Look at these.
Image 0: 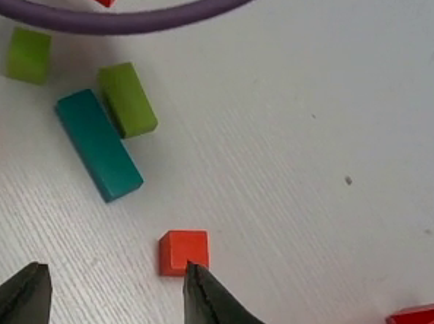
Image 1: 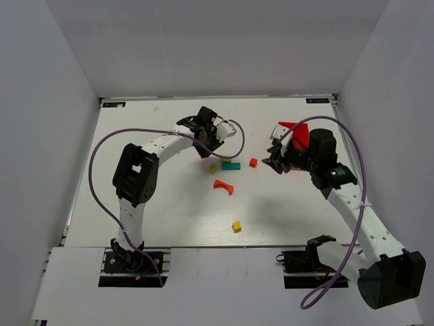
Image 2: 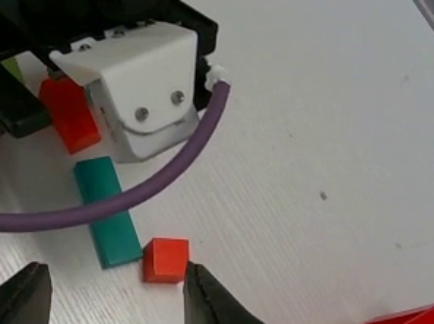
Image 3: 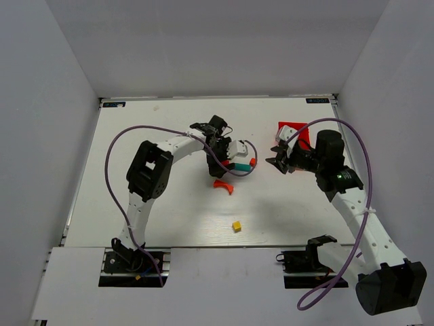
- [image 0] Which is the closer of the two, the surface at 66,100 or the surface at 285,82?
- Checking the surface at 66,100 against the surface at 285,82, the one with less depth is the surface at 66,100.
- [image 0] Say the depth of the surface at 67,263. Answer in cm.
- Along the camera's viewing axis, the surface at 67,263 is 34.9 cm out.
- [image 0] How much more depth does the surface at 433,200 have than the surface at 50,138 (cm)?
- The offset in depth of the surface at 433,200 relative to the surface at 50,138 is 9.3 cm.
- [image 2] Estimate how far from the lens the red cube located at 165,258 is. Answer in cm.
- The estimated depth of the red cube located at 165,258 from the camera is 36.6 cm.
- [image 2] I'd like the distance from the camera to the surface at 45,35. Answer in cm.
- From the look of it, the surface at 45,35 is 28.7 cm from the camera.
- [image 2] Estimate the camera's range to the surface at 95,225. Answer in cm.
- The range from the camera to the surface at 95,225 is 37.5 cm.
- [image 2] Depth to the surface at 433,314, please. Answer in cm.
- Seen from the camera, the surface at 433,314 lies at a depth of 36.5 cm.
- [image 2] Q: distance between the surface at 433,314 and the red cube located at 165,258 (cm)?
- In the real scene, the surface at 433,314 and the red cube located at 165,258 are separated by 16.9 cm, point to point.
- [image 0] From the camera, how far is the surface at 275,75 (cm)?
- Measured from the camera, the surface at 275,75 is 45.8 cm away.
